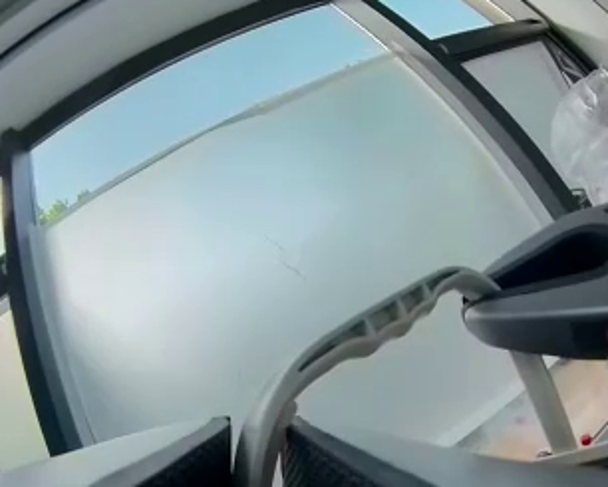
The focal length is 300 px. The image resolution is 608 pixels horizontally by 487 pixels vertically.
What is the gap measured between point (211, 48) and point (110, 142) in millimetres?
604

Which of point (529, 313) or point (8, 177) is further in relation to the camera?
point (8, 177)

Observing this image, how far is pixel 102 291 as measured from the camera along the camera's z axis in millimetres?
805

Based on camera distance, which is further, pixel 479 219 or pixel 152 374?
pixel 479 219

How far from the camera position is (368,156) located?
976 millimetres

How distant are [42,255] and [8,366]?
45.1 cm

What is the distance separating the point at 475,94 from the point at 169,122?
43.05 inches

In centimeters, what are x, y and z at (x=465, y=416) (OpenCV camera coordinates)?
(46.4, 46.2, 72.4)

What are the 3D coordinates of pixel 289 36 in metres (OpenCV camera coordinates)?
(-0.037, -0.899, 1.188)

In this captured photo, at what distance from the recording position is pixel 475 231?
2.975 ft

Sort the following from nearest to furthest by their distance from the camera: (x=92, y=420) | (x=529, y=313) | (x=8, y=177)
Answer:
(x=529, y=313) → (x=92, y=420) → (x=8, y=177)

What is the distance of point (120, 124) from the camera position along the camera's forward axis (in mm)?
1034

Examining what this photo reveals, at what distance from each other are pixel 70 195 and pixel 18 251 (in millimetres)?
293

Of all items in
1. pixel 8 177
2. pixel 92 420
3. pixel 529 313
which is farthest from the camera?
pixel 8 177

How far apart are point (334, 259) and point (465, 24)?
140.6 centimetres

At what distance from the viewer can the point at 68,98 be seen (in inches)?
41.08

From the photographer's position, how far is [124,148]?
99.3cm

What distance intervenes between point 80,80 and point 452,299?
1.645m

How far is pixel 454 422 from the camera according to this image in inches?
28.26

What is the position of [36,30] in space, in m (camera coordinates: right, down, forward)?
(-1.004, -0.892, 0.780)

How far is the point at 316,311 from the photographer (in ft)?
2.652

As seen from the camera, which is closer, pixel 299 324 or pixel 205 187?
pixel 299 324

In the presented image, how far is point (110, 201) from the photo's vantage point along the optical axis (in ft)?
2.985
